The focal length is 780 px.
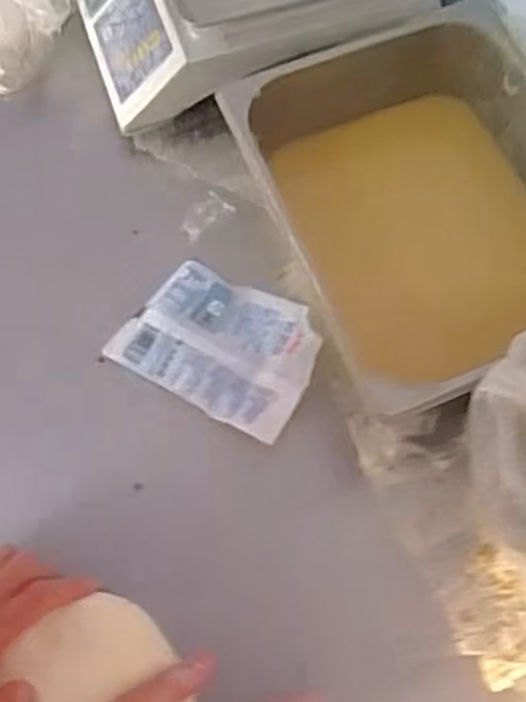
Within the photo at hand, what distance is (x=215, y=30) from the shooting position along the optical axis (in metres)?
0.668

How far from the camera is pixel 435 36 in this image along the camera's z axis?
680 mm

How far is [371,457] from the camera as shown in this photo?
2.051 feet

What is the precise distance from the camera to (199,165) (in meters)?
0.755

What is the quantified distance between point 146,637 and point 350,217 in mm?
443

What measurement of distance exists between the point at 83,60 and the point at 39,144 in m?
0.100

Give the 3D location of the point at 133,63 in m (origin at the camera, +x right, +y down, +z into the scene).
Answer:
(-0.122, -0.275, 0.734)

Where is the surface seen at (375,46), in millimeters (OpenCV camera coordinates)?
(101, -273, 678)

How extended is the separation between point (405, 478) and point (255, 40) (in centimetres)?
40.9

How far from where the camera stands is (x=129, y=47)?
73.9 cm

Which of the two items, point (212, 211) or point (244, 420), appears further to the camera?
point (212, 211)

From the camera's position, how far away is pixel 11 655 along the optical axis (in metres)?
0.531

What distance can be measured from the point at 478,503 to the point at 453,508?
1.9 cm

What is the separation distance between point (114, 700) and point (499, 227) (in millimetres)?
547

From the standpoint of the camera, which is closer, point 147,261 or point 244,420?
point 244,420

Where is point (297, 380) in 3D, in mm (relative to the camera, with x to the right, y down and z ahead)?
(29, 22, 622)

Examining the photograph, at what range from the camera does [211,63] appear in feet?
2.258

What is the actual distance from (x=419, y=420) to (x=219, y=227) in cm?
25.4

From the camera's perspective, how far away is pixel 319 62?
67.9cm

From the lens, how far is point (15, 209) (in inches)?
28.72

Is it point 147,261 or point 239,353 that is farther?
point 147,261
